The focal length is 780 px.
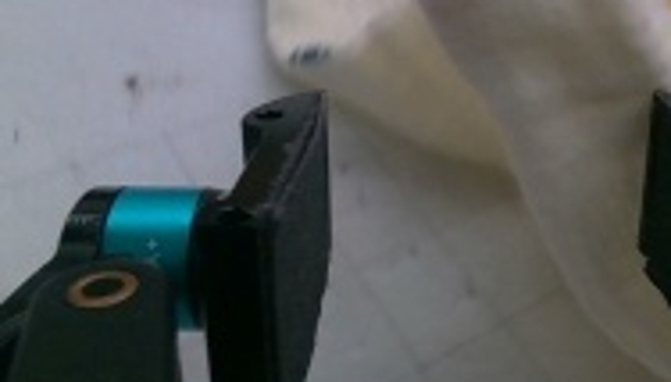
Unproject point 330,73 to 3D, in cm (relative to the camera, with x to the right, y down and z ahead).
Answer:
(-0.1, -2.8, 18.4)

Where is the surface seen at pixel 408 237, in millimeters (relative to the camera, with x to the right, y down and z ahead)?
(16, 10, 165)

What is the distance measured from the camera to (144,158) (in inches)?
6.65

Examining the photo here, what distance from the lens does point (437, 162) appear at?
0.586 feet

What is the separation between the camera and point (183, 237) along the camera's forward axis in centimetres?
8.0

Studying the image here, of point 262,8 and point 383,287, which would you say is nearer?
point 383,287

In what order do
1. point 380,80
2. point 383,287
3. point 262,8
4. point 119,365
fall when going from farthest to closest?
point 262,8 → point 380,80 → point 383,287 → point 119,365

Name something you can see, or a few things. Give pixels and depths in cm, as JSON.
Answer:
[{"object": "cloth", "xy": [551, 26], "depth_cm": 10.5}]

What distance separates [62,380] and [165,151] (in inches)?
4.49

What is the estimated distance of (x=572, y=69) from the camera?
10.6 cm

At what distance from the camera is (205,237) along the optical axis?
0.246ft

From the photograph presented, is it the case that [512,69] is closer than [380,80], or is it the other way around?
[512,69]

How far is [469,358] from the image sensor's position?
0.488ft

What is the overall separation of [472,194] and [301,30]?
0.212 ft

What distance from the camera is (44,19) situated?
192 millimetres

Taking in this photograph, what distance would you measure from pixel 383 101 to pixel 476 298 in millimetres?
50

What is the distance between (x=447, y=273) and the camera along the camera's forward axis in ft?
0.526
